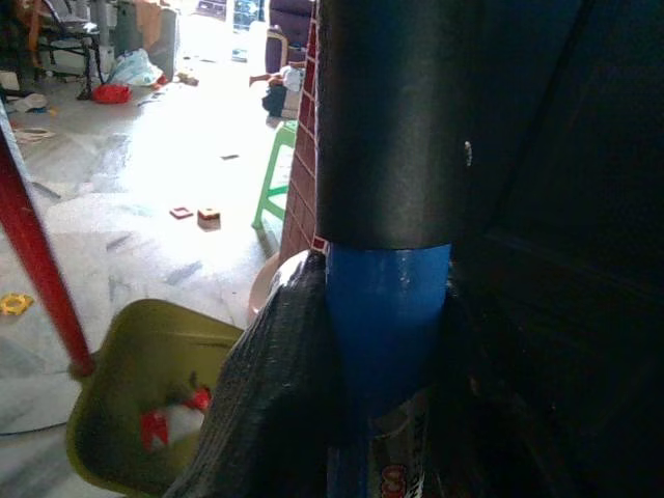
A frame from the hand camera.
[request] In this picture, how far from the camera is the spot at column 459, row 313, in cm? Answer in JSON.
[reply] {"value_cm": 6.8}
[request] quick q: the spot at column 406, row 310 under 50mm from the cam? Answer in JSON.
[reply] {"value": false}
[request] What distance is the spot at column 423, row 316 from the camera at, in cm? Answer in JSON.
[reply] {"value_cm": 6.8}
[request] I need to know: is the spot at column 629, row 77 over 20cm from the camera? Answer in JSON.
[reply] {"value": true}
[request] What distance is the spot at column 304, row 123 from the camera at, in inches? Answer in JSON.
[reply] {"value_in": 25.4}
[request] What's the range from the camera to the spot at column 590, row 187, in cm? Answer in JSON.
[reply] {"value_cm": 47.1}
